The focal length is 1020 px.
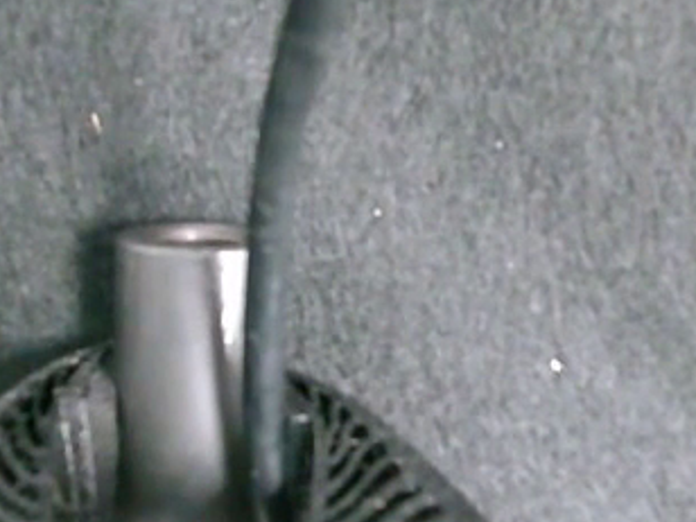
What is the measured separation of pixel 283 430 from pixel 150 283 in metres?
0.021

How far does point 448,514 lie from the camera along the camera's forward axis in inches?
3.72

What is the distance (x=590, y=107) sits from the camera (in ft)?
0.357

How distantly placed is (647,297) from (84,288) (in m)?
0.062

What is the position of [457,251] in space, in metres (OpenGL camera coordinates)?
(0.012, 0.001, -0.112)

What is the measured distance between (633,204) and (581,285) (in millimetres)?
10

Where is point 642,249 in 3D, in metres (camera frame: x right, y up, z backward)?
(0.031, 0.001, -0.111)

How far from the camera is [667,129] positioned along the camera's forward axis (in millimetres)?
109

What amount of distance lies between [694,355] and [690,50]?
0.104 feet

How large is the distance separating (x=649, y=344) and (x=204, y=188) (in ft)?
0.166

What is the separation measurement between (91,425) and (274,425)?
2.0 cm

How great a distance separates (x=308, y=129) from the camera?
111mm

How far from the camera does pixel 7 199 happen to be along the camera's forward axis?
0.113 metres

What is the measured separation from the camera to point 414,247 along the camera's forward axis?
0.367 ft

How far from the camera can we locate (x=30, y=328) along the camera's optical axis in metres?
0.116

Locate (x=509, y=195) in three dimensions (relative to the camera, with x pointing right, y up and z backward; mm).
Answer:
(17, 7, -111)

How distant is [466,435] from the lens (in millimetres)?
114

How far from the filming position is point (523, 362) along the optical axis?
0.370ft
